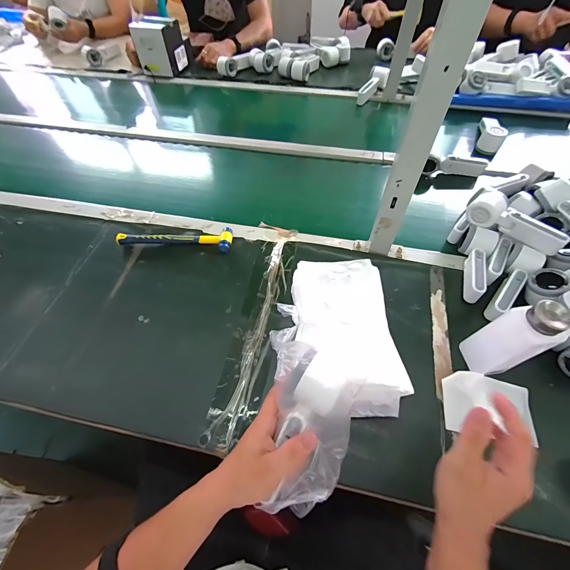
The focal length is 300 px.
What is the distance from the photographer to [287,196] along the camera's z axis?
0.721 meters

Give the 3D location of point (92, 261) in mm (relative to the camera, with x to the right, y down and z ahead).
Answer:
(-410, -49, 629)

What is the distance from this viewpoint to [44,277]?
59.5 cm

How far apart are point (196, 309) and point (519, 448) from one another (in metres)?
0.496

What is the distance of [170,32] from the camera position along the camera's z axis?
102.1cm

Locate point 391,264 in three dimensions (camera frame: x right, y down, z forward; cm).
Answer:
(21.4, -4.1, 59.2)

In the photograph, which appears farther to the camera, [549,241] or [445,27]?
[549,241]

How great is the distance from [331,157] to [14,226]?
79.2 cm

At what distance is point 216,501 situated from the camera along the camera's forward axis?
30.1 cm

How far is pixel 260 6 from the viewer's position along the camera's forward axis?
120.7 cm

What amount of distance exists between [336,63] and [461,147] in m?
0.556

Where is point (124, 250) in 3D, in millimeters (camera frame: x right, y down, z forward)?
(-348, -74, 641)

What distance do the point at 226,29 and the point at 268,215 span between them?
120.2 centimetres

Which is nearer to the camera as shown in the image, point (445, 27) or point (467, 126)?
point (445, 27)

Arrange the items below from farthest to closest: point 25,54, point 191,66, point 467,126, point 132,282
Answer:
point 25,54 > point 191,66 > point 467,126 > point 132,282

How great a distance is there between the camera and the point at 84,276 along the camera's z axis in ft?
1.989

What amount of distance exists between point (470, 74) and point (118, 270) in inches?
44.51

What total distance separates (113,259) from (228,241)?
252 millimetres

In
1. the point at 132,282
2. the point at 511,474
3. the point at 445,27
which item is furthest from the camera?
the point at 132,282

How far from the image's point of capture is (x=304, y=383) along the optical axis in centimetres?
31.3

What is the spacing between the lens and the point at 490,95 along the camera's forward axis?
0.889 m

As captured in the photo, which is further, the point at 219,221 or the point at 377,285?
the point at 219,221

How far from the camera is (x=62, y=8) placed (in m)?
1.339
